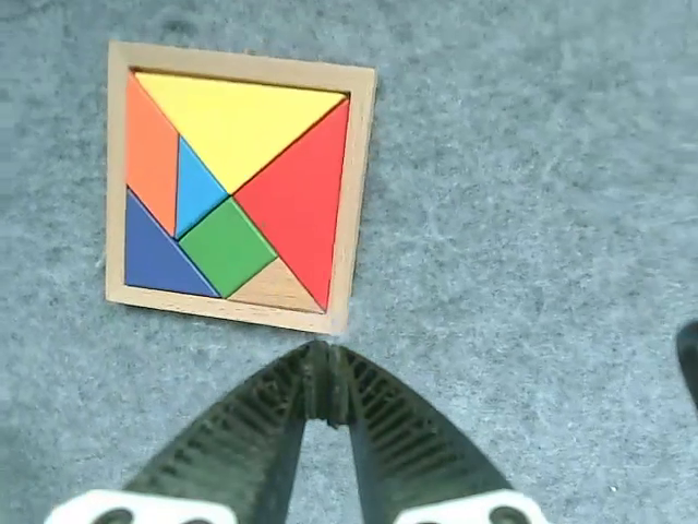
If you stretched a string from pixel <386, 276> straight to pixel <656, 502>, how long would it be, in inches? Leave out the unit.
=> 6.8
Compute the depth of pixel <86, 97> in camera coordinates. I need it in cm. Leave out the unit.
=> 23.4
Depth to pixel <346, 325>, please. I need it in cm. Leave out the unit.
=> 24.1
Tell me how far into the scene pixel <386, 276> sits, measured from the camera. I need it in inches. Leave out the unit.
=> 9.2
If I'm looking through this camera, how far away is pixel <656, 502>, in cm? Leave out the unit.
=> 24.0
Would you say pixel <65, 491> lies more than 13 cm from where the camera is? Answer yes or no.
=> Yes.
